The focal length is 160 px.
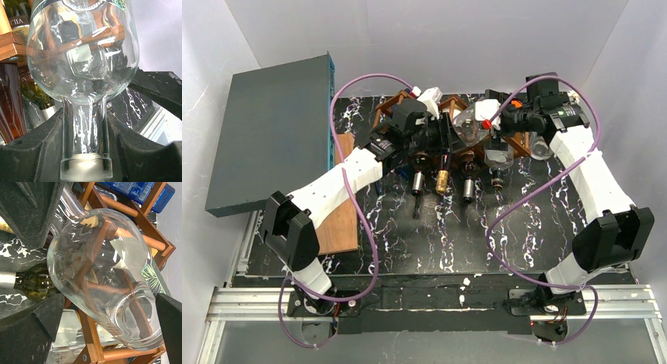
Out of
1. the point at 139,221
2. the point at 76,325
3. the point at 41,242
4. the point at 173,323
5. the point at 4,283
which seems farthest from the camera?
the point at 139,221

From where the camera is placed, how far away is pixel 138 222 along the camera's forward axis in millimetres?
304

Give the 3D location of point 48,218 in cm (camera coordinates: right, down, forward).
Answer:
(-2.7, -3.6, 11.1)

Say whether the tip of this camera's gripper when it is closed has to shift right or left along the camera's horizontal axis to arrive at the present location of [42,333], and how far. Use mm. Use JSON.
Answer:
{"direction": "left", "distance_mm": 47}

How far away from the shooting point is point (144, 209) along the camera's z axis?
30.8 centimetres

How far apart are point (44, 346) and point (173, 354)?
84 mm

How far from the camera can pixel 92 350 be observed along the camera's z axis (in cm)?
17.8

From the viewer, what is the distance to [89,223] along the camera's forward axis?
13.1cm

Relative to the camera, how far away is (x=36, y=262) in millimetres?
380

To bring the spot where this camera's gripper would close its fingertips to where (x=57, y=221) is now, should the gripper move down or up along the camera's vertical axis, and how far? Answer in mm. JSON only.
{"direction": "up", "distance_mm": 61}

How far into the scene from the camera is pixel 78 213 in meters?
0.134

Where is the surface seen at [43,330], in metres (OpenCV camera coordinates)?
(-0.030, 0.036, 0.108)

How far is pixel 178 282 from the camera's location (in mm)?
501

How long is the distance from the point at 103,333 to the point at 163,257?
0.491 feet

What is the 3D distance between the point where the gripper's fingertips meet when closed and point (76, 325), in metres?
0.112

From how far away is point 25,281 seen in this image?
284mm

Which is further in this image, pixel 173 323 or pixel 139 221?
pixel 139 221

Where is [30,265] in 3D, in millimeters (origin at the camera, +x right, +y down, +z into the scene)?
(-129, -17, 375)

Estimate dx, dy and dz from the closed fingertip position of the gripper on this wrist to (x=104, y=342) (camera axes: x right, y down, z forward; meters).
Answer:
(0.003, 0.084, 0.095)

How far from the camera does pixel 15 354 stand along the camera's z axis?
0.078m

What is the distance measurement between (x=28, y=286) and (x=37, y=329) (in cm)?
20.1

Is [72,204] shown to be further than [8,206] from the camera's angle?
Yes

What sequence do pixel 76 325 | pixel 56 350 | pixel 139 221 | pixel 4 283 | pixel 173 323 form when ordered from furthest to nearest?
pixel 139 221 > pixel 4 283 > pixel 76 325 > pixel 56 350 > pixel 173 323

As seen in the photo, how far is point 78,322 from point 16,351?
17.0 centimetres

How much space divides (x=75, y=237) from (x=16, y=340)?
84mm

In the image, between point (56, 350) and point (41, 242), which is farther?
point (56, 350)

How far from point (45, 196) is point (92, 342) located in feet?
0.505
